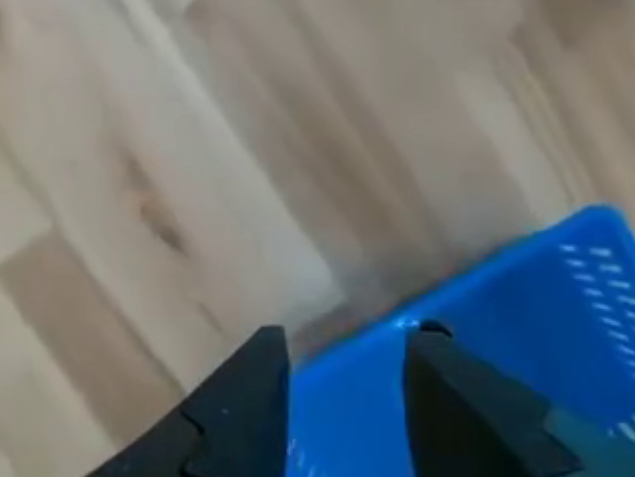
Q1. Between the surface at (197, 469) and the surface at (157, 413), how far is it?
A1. roughly 26 centimetres

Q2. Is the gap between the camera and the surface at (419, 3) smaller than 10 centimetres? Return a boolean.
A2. false

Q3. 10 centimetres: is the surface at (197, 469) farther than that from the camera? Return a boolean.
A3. false

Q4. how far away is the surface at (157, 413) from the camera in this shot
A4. roughly 30 centimetres

